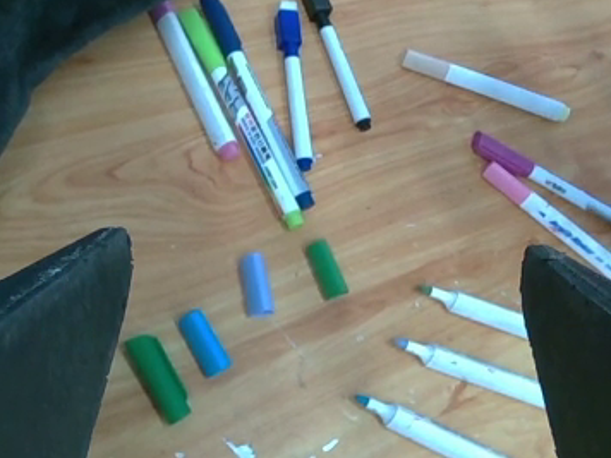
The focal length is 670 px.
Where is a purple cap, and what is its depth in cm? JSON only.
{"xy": [484, 144], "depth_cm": 41.7}
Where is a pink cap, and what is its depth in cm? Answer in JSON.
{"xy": [496, 175], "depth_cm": 41.1}
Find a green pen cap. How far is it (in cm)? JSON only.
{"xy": [199, 35], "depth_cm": 38.3}
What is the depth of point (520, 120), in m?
0.450
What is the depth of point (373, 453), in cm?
32.1
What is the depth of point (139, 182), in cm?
34.1
